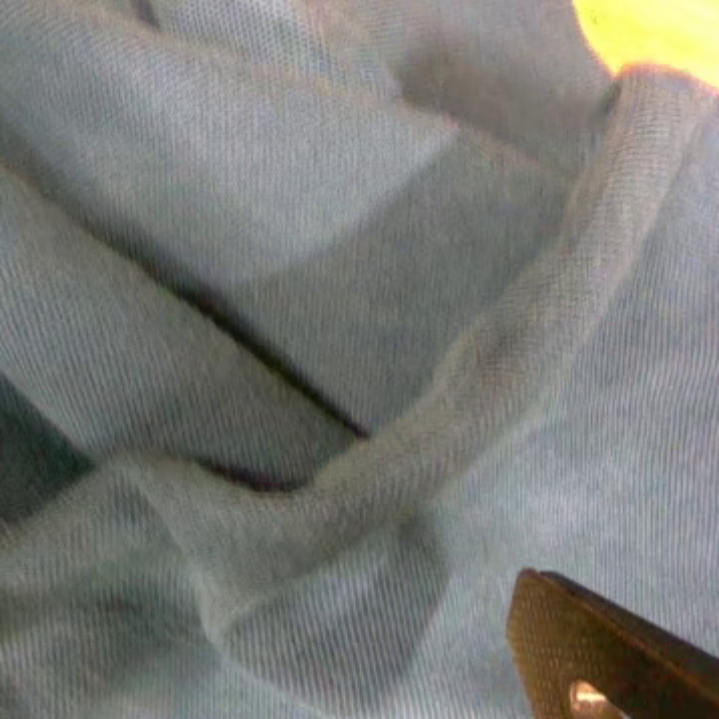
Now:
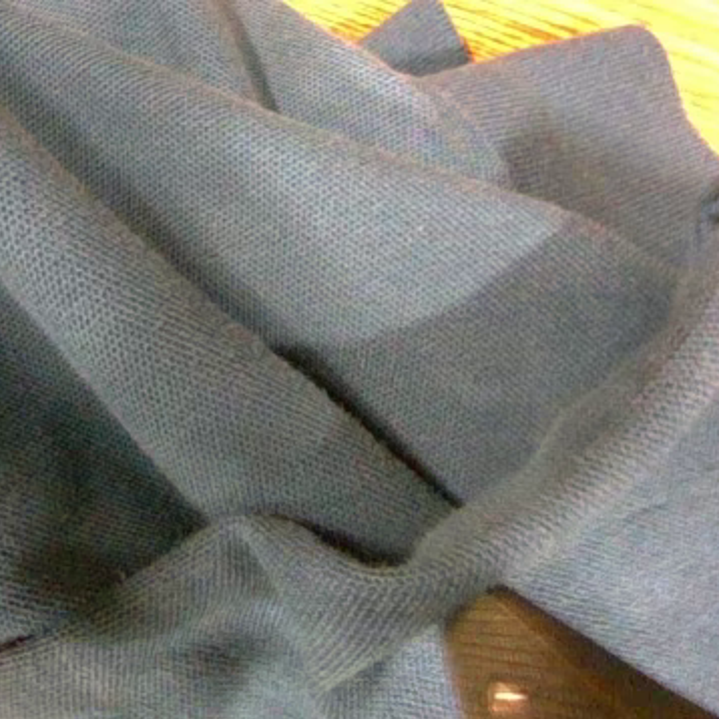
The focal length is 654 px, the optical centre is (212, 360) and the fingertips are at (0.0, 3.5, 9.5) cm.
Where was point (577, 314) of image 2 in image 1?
[472, 229]
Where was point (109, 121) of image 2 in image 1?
out of view
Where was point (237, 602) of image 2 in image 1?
[127, 543]
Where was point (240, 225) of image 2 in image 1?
[118, 149]
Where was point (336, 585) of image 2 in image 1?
[228, 518]
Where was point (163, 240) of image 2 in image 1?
[35, 168]
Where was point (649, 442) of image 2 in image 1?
[548, 357]
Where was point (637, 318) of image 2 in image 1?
[530, 231]
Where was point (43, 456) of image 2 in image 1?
out of view
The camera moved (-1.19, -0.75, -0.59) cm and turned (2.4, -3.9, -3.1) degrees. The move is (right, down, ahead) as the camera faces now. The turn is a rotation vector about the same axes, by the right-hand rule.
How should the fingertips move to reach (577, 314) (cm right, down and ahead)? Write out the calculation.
In image 1: (472, 229)
Lens distortion: small
Without the rotation = (472, 229) rotated by (-2.4, 3.9, 3.1) degrees = (529, 269)
Parallax in x = 529 − 577 = -48 px
Pixels from centre = 529 − 212 = 317 px
Depth = (focal length × move right − pixels from centre × move ahead) ÷ parallax = (654 × (-1.19) − 317 × (-0.59)) ÷ (-48) = (-778.26 − (-187.03)) ÷ (-48) = -591.23 ÷ (-48) = 12.3 cm
Right of the camera = (x − centre x) × depth ÷ focal length = (577 − 212) × 12.3 ÷ 654 = 6.9 cm
Down from the camera = (y − centre y) × depth ÷ focal length = (314 − 360) × 12.3 ÷ 654 = -0.9 cm
From the fingertips = (right, down, depth) − fingertips = (6.9, -0.9, 12.3) − (0.0, 3.5, 9.5) = (6.9, -4.4, 2.8) cm
Between the fingers? no
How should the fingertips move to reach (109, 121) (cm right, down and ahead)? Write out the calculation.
In image 1: out of view, so can't triangulate
Depth ≈ 12.2 cm
Right of the camera = (x − centre x) × depth ÷ focal length = (109 − 212) × 12.2 ÷ 654 = -1.9 cm
Down from the camera = (y − centre y) × depth ÷ focal length = (121 − 360) × 12.2 ÷ 654 = -4.5 cm
From the fingertips = (right, down, depth) − fingertips = (-1.9, -4.5, 12.2) − (0.0, 3.5, 9.5) = (-1.9, -8.0, 2.7) cm
Between the fingers? no
